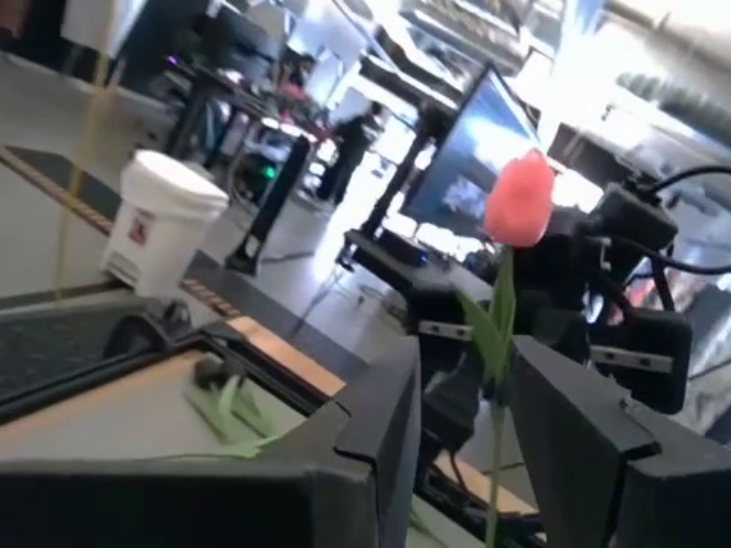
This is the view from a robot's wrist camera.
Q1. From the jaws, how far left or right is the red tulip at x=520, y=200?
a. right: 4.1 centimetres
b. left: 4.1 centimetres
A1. a

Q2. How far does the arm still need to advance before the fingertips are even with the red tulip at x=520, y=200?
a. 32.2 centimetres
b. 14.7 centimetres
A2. b

